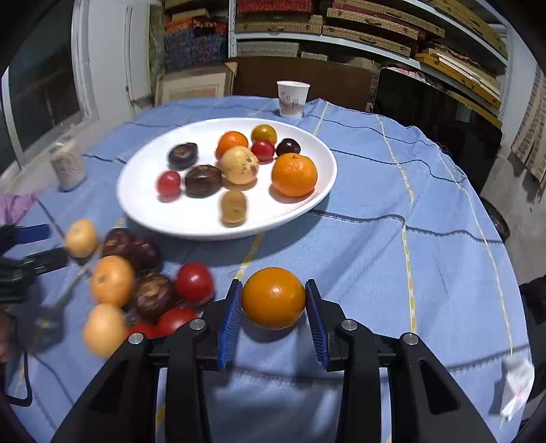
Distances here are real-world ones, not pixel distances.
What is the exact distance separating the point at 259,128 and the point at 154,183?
0.516 ft

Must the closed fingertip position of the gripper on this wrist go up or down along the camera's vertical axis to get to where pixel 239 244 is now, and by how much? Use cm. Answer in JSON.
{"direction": "up", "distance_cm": 2.6}

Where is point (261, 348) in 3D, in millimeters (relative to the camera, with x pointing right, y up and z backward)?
(-9, -77, -124)

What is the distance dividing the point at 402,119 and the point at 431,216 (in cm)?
106.2

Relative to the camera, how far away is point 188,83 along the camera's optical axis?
1072mm

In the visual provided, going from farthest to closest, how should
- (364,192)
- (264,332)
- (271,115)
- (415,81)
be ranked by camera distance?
(415,81) → (271,115) → (364,192) → (264,332)

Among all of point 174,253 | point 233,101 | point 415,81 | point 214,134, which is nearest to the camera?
point 174,253

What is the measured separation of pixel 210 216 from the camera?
0.192 m

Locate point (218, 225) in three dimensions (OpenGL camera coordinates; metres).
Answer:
(-0.050, 0.007, -0.186)

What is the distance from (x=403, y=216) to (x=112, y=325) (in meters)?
0.277

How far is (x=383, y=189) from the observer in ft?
0.806

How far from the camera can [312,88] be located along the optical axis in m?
1.014

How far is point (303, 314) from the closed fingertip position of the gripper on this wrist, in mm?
32

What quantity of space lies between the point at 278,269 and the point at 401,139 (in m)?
0.483

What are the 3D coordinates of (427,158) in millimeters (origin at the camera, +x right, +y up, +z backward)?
(312, 151, -326)

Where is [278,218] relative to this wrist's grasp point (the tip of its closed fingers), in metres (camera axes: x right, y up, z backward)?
(0.002, 0.047, -0.025)

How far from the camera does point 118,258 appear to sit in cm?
13.3

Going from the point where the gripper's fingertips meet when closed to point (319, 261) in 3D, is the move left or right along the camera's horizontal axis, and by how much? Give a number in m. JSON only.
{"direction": "right", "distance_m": 0.037}

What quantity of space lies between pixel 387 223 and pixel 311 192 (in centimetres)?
8.6

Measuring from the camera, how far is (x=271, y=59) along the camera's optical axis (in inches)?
37.20

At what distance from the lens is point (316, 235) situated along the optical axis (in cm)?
19.4

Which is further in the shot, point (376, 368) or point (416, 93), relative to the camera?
point (416, 93)

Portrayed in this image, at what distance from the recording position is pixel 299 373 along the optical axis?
11.3 centimetres

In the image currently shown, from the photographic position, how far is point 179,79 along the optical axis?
41.83 inches

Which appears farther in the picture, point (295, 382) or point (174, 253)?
point (174, 253)

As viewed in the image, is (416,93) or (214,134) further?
(416,93)

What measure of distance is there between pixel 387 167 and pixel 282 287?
0.949ft
